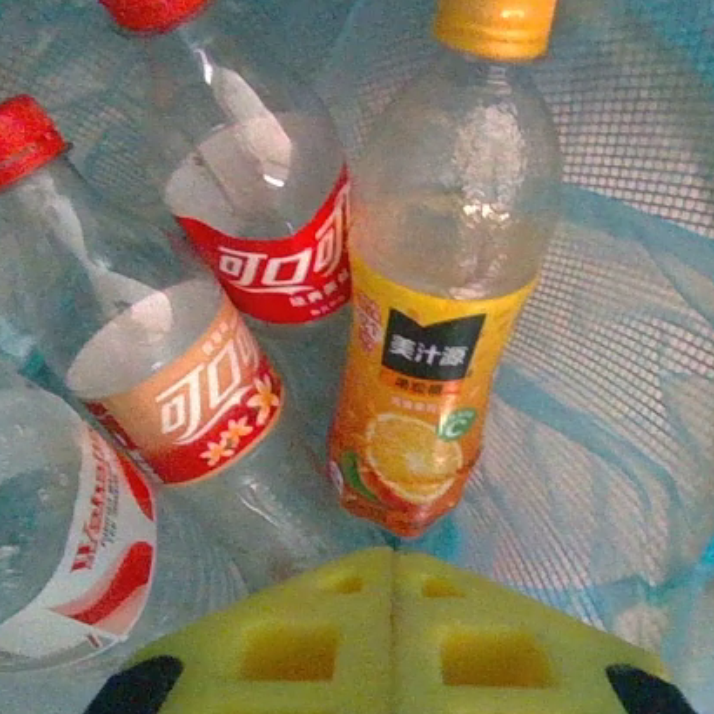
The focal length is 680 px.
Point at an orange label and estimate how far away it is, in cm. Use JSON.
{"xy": [425, 350], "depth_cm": 21.8}
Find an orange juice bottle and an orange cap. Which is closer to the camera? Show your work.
Orange juice bottle: at (457, 176), depth: about 18.6 cm
Orange cap: at (495, 14), depth: about 16.5 cm
Depths: 16.5 < 18.6
Closer: orange cap
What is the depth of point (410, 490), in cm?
26.0
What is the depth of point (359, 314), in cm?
23.0
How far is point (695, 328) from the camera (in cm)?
18.7
